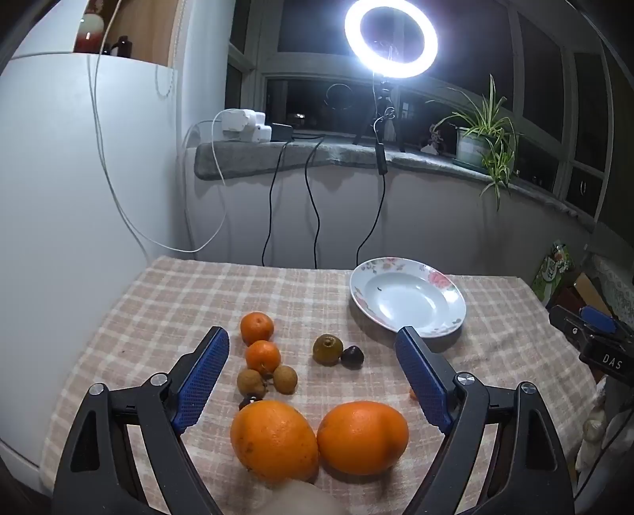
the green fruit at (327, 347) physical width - 32 millimetres
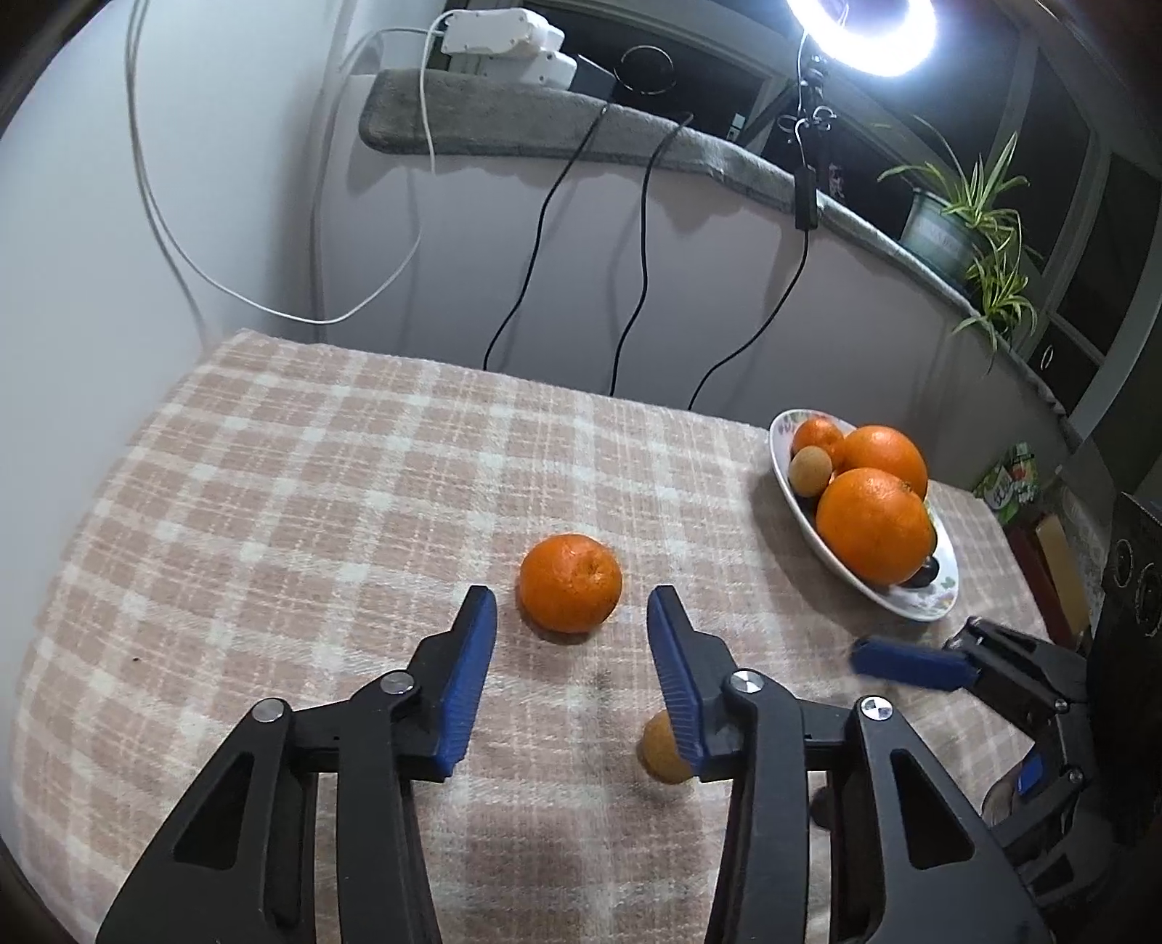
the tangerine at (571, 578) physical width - 39 millimetres
